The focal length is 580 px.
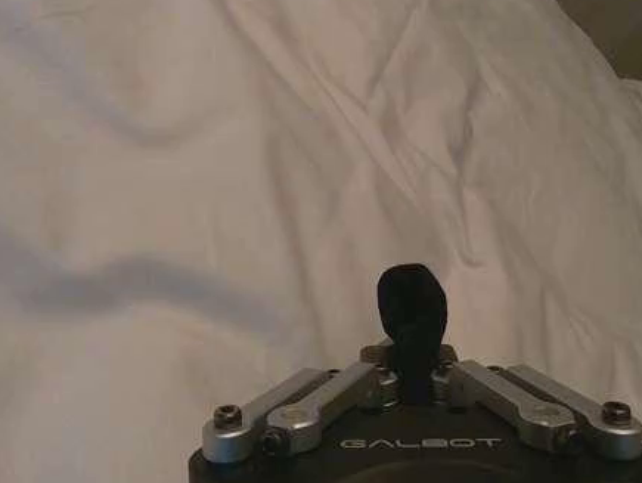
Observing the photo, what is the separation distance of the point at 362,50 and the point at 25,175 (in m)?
0.26

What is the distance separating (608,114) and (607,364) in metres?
0.63

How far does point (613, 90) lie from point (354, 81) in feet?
2.84

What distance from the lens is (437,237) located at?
0.33 metres

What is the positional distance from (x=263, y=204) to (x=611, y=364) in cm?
30.1

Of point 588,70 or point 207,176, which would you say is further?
point 588,70

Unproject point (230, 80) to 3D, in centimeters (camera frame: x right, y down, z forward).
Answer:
(-4.3, -7.8, 28.2)

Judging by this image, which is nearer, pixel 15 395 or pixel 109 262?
pixel 15 395

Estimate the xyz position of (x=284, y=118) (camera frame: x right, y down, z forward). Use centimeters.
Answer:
(-1.8, -6.1, 28.9)

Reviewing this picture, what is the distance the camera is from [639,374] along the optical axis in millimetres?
428

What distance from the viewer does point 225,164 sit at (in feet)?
0.81

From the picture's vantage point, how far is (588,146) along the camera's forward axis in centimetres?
67.8

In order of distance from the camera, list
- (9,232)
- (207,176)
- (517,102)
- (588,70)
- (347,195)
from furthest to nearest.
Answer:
(588,70) → (517,102) → (347,195) → (207,176) → (9,232)

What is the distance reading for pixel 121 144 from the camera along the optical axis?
0.762ft

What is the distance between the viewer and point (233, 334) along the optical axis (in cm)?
20.4

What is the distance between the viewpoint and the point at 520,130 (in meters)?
0.54

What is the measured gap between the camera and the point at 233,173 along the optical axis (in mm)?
247

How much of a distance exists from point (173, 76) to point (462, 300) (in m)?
0.18

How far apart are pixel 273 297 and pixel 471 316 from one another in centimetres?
13.1

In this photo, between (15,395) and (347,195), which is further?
(347,195)

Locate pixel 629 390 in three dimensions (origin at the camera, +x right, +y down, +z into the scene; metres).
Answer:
(0.221, 0.107, 0.402)

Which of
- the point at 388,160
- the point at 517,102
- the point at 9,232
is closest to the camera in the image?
the point at 9,232

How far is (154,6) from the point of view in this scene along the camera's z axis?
0.29 meters
